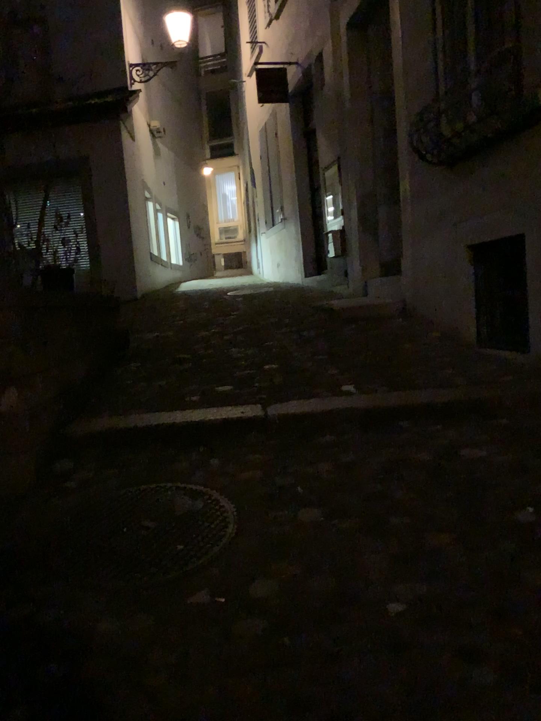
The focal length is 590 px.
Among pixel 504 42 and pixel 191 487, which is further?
pixel 504 42

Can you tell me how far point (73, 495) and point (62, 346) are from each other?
3.15ft

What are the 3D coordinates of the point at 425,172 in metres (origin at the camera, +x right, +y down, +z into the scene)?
(1.24, -1.43, 4.71)

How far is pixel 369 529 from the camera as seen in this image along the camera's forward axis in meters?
2.20

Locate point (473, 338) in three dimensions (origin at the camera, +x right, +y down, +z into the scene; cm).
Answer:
(154, -11, 450)

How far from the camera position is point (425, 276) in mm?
4906

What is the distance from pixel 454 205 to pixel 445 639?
3.42 meters

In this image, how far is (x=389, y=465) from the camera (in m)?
2.69

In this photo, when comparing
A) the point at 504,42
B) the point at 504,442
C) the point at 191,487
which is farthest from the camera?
the point at 504,42

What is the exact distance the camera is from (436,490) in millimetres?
2467

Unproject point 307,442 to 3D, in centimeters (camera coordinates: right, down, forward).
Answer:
(19, 44, 294)

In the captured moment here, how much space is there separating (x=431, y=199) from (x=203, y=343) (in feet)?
6.98

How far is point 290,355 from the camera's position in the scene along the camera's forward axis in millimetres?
4348

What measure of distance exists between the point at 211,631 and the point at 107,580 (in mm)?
443

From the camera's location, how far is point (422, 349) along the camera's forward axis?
4273 mm

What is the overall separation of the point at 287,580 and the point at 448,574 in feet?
1.73

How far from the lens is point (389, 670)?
1573 mm

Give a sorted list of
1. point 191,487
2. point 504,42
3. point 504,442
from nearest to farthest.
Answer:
point 191,487, point 504,442, point 504,42

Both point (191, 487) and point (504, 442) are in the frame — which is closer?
point (191, 487)

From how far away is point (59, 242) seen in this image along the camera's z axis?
14.6 feet

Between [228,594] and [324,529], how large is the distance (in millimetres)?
485

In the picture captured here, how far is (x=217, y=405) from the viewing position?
3.40m
